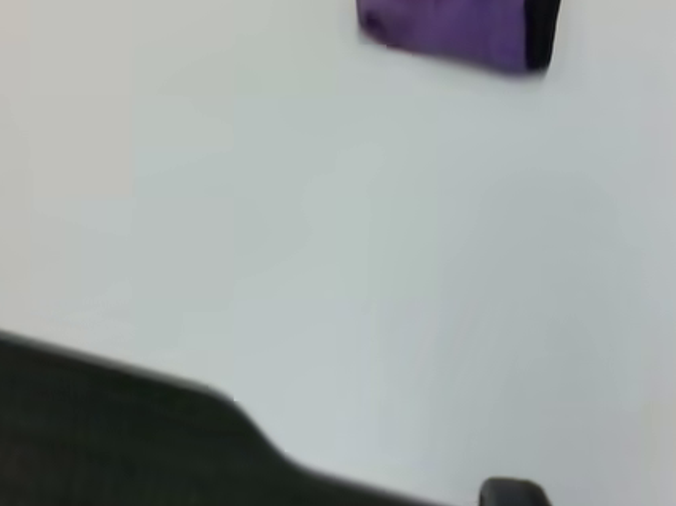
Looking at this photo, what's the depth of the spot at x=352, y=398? 47.1 cm
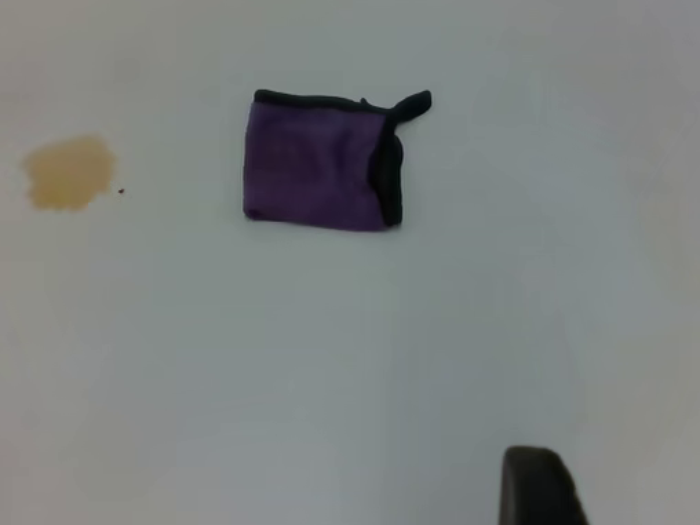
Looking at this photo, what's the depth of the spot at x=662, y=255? 57.9 cm
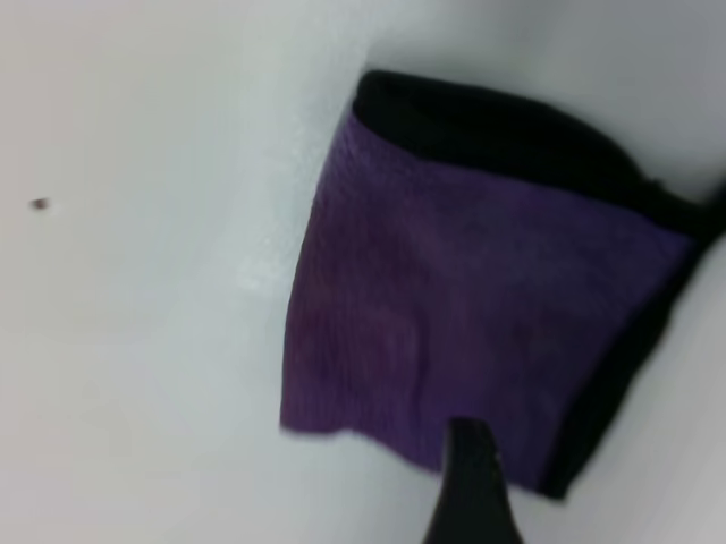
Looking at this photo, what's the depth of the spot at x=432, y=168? 19.3 cm
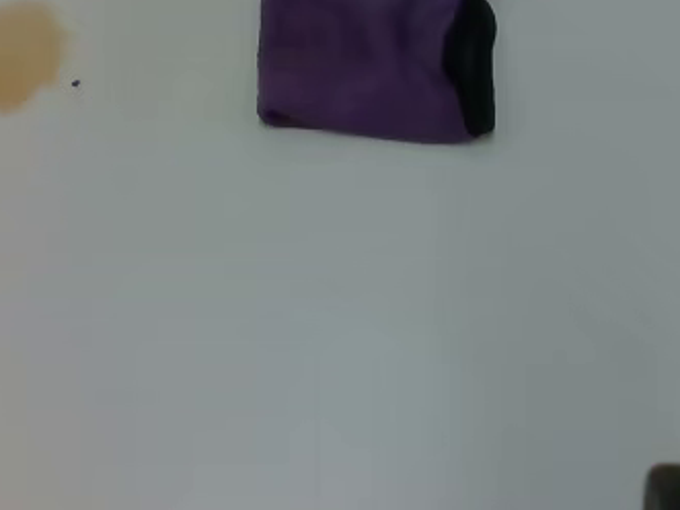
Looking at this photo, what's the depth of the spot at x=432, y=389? 52.1 cm
